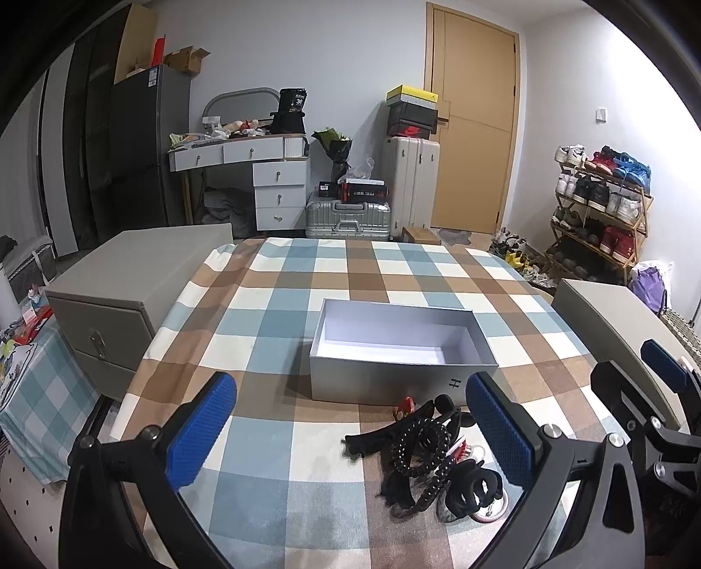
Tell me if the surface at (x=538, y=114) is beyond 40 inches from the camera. Yes
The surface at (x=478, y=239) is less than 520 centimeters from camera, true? Yes
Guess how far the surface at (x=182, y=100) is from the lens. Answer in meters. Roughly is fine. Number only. 1.33
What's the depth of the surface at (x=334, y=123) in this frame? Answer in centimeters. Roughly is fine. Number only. 171
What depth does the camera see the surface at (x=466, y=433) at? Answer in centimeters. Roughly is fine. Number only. 23
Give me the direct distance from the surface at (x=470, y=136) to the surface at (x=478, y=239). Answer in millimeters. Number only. 905
